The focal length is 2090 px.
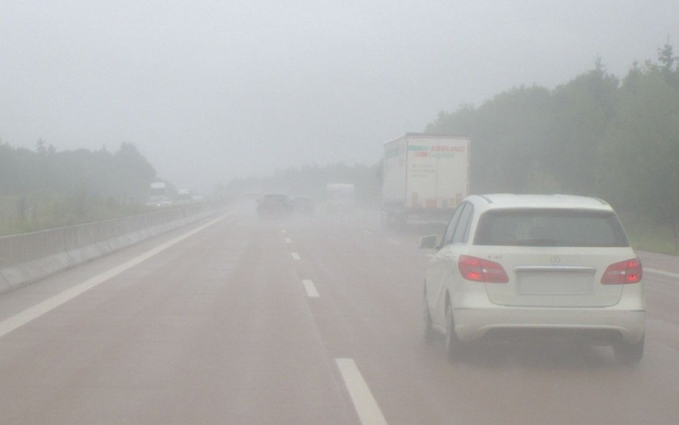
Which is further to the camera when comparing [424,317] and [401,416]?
[424,317]

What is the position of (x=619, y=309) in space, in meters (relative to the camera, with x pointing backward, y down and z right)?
(-17.06, 0.78, 2.27)

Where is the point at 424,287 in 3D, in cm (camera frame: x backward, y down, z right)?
(-1702, 60, 69)

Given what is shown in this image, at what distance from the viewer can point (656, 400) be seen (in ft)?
55.9

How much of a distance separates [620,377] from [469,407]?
124cm

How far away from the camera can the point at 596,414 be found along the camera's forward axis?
17047mm

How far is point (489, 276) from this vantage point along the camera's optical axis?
17166mm

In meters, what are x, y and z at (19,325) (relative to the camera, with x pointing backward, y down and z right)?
(-23.79, 1.28, -3.65)

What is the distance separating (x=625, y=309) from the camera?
17.1m

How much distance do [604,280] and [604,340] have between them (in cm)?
48

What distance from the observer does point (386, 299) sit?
56.1 ft

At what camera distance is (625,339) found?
672 inches

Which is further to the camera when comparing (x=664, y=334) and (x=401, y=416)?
(x=664, y=334)

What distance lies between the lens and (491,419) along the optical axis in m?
17.1

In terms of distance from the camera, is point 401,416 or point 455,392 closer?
point 401,416

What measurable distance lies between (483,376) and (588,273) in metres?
1.20

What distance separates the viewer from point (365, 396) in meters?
15.7

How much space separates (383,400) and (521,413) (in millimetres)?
1872

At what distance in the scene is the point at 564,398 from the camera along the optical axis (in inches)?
668

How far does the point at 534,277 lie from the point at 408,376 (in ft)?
4.27

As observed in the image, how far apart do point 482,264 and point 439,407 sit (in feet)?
4.09
